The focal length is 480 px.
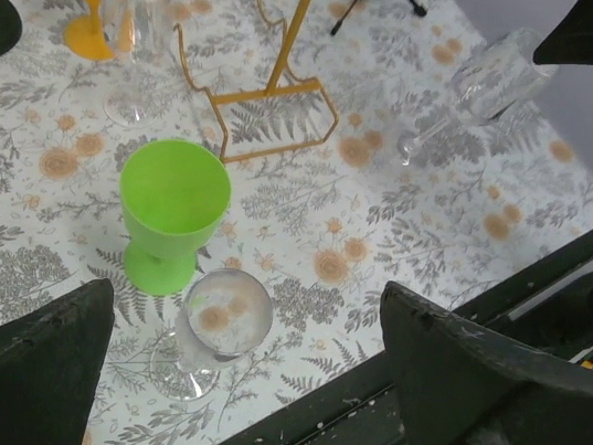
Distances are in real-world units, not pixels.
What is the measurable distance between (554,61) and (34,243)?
517 millimetres

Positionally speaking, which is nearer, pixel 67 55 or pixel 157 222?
pixel 157 222

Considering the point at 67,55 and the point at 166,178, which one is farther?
the point at 67,55

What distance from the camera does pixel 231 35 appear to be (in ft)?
2.170

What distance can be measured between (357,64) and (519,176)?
0.951ft

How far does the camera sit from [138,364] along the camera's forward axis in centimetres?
44.1

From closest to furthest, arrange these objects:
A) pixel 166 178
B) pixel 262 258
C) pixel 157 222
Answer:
pixel 166 178 → pixel 157 222 → pixel 262 258

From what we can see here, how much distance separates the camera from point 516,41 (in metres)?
0.477

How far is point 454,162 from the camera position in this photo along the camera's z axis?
69.7 centimetres

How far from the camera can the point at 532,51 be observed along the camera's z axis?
47.0 cm

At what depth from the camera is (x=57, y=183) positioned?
0.488 m

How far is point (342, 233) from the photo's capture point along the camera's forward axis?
58.3cm

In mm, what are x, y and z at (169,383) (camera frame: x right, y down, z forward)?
(-122, 155, 442)

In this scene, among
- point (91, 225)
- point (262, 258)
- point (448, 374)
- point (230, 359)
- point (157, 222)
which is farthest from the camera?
point (262, 258)

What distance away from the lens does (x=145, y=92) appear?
0.574 meters

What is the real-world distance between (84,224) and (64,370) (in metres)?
0.413

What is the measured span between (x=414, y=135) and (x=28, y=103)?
1.658 feet

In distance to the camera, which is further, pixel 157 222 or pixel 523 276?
pixel 523 276

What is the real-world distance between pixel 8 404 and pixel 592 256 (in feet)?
2.571

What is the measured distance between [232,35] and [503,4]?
20.32 inches

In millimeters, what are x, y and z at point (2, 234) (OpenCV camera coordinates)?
(-294, 12, 447)

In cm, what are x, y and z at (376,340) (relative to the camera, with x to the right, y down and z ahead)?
(8.7, 13.2, 53.7)

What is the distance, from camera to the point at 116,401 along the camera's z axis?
0.421 m
